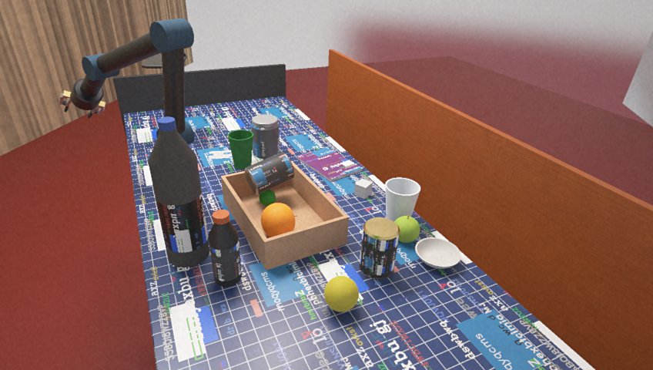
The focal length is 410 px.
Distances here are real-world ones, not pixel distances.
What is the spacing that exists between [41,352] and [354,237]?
155.6 centimetres

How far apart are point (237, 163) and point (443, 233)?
70.0 centimetres

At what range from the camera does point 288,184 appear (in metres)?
1.152

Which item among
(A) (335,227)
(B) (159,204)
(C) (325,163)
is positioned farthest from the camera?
(C) (325,163)

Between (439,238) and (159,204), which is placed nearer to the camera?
(159,204)

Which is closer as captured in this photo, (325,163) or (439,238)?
(439,238)

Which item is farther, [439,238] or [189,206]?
[439,238]

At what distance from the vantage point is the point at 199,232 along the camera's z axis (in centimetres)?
83.8

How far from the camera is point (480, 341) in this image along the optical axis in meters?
0.722

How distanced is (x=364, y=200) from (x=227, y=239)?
45.4 cm

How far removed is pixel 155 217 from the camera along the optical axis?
1.005 meters

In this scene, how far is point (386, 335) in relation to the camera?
2.379 feet

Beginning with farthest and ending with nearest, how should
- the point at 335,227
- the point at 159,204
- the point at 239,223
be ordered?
the point at 239,223, the point at 335,227, the point at 159,204

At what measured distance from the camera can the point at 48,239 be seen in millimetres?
2327

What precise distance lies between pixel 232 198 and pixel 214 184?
0.625 ft

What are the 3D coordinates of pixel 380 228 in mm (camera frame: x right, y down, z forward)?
(108, 87, 815)

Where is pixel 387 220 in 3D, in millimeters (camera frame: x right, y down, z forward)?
(126, 72, 841)

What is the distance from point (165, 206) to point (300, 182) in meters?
0.391

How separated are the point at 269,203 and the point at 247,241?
138mm

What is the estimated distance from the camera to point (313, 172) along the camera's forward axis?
1.236 metres

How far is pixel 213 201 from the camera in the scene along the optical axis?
3.534 ft

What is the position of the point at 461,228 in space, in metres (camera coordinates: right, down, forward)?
(0.417, 0.134, 1.260)

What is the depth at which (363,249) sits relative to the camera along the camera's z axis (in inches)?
32.78
